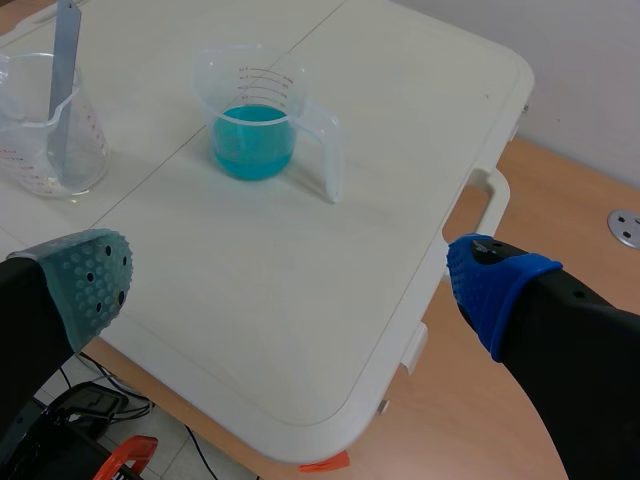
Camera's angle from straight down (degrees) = 29
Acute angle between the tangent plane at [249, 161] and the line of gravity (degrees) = 0
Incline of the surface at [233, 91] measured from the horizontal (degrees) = 67
